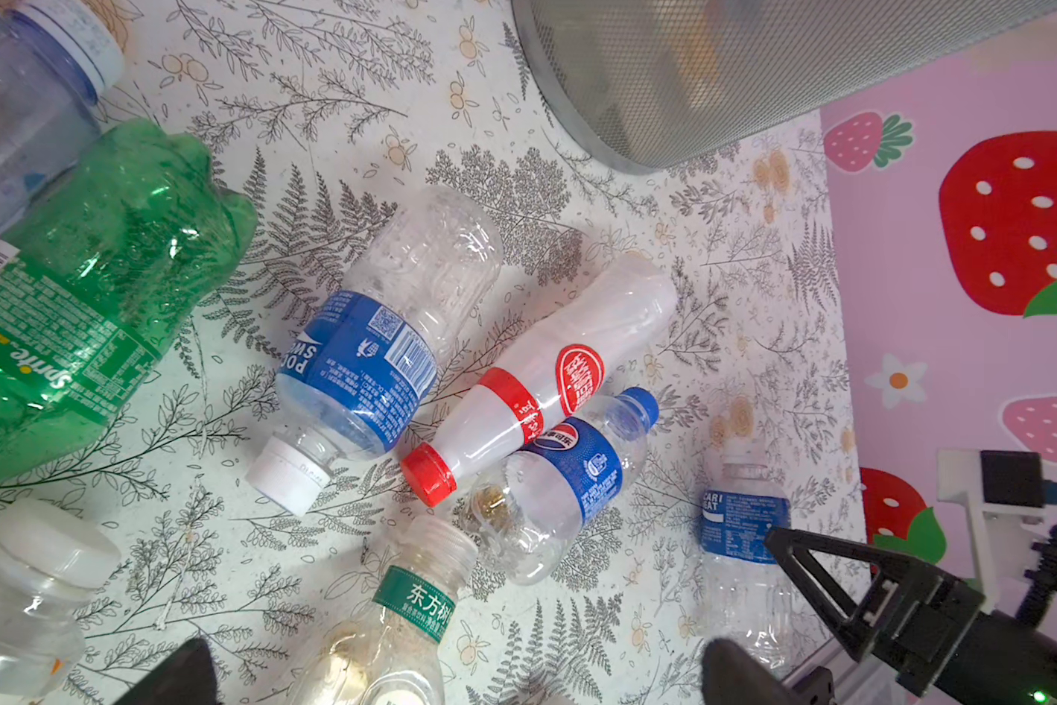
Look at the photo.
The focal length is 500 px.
Tracing a straight line with your finger from the green Sprite bottle at x=33, y=343 toward the blue cap at x=640, y=396, do you move left or right? Answer: Right.
Which way in the image should the green Sprite bottle at x=33, y=343 be dragged so it ends up nearer the red cap at x=426, y=471, left or right? Answer: Right.
Which side of the white cap at x=287, y=477 needs a block so the blue cap at x=640, y=396 can't slide sideways into it, right or left, from the camera's view? Answer: Right.
